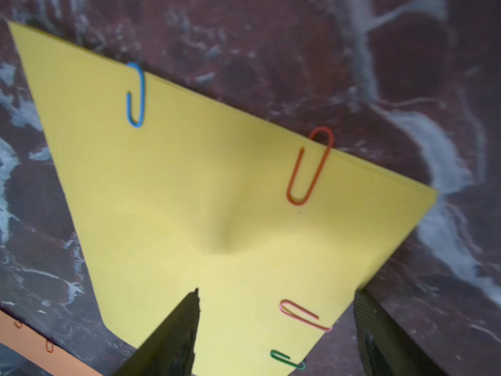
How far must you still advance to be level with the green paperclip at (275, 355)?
0.5 inches
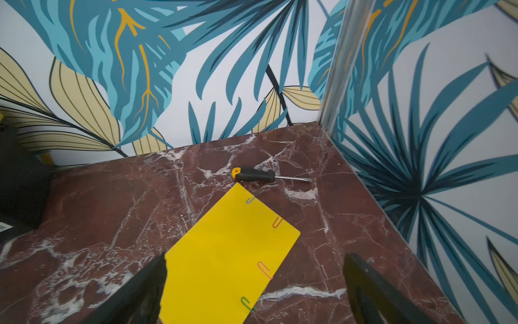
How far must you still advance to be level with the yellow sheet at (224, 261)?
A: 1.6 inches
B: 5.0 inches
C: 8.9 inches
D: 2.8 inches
B
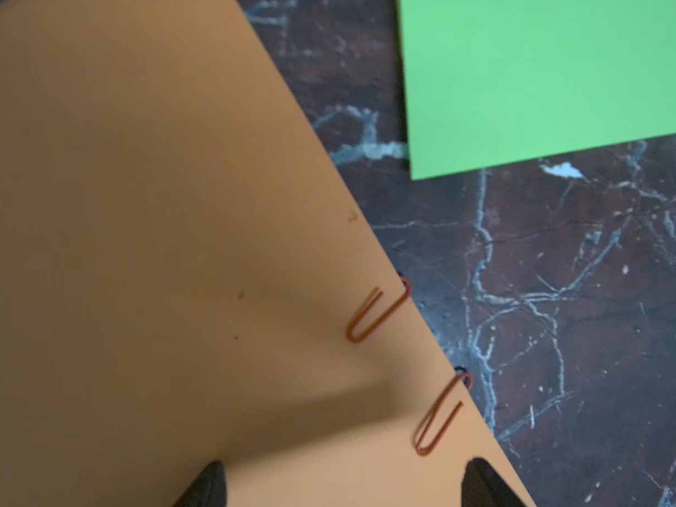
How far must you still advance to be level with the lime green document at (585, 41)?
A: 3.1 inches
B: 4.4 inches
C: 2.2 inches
C
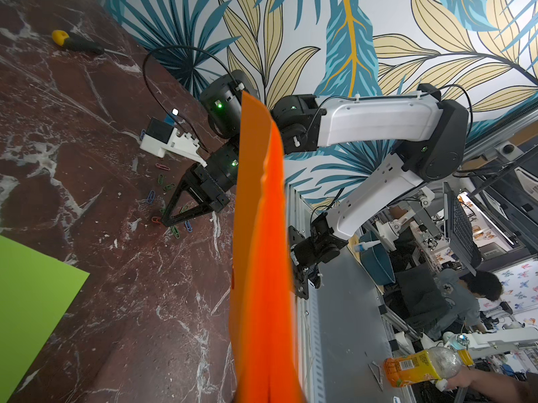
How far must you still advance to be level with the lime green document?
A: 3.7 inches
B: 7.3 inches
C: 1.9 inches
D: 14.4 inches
A
